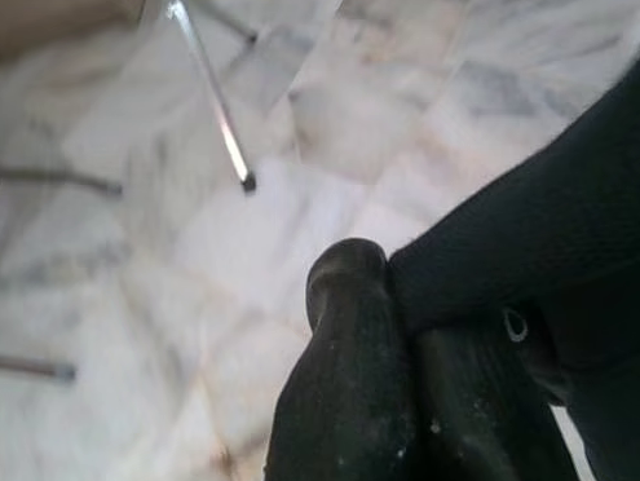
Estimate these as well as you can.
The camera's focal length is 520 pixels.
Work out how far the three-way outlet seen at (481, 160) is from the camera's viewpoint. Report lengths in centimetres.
I can't answer that: there isn't a three-way outlet in the photo.
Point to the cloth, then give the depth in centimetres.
(561, 247), 6.1 centimeters
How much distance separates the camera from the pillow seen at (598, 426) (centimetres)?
I can't tell, because I don't see any pillow.
